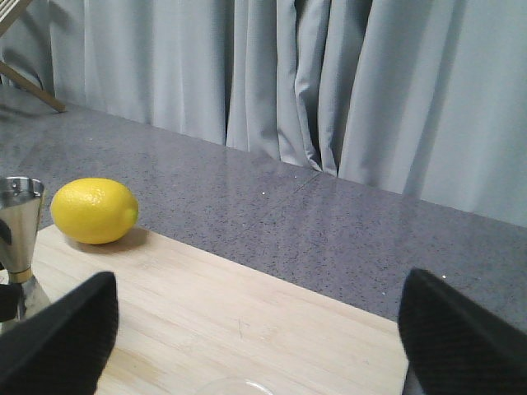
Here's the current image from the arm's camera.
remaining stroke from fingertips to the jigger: 135 mm
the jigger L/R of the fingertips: left
